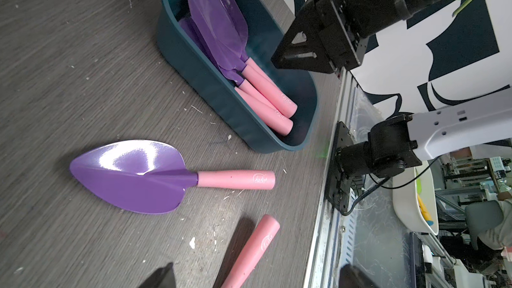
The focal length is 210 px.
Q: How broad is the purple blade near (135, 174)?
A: 6.4 cm
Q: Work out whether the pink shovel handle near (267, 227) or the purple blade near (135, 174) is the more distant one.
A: the pink shovel handle
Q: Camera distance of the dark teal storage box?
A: 23.9 cm
